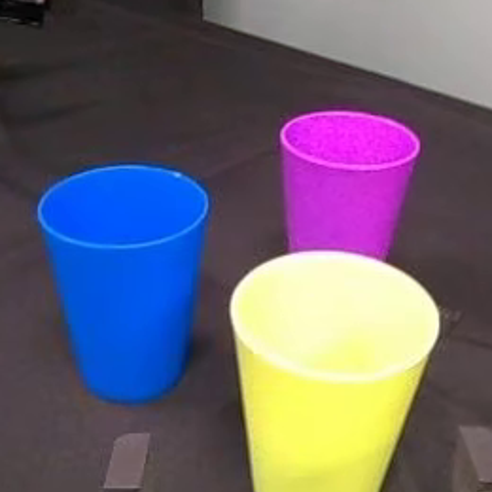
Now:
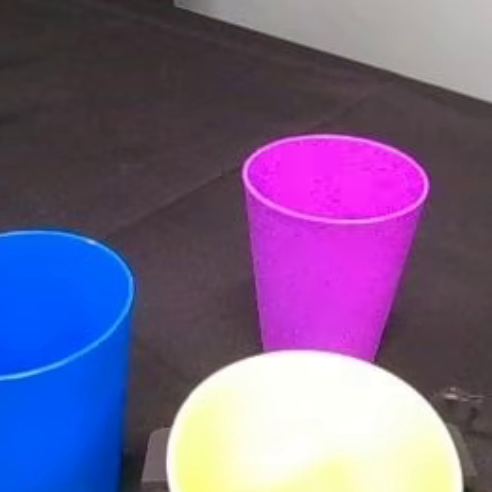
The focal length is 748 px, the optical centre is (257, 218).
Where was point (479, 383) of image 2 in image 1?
[458, 305]
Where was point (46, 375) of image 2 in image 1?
[157, 245]
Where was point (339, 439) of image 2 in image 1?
[352, 291]
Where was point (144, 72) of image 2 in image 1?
[184, 74]
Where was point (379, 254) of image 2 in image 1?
[382, 193]
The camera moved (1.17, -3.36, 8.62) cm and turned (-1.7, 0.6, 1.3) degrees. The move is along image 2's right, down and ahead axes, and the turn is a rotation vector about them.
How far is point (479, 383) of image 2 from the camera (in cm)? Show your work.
Match in image 1: (458, 305)
Lens distortion: small
With the camera's turn undone = (458, 305) rotated by (1.7, -0.6, -1.3) degrees = (451, 278)
Disparity in y = 278 − 383 = -105 px
Pixels from centre = 278 − 218 = 60 px
Depth = (focal length × move down − pixels from centre × move ahead) / disparity = (748 × (-3.36) − 60 × 8.62) / (-105) = (-2513.28 − 517.2) / (-105) = -3030.48 / (-105) = 28.9 cm
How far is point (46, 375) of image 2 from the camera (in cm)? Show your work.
Match in image 1: (157, 245)
Lens distortion: small
With the camera's turn undone = (157, 245) rotated by (1.7, -0.6, -1.3) degrees = (149, 225)
Disparity in y = 225 − 375 = -150 px
Pixels from centre = 225 − 218 = 7 px
Depth = (focal length × move down − pixels from centre × move ahead) / disparity = (748 × (-3.36) − 7 × 8.62) / (-150) = (-2513.28 − 60.34) / (-150) = -2573.62 / (-150) = 17.2 cm
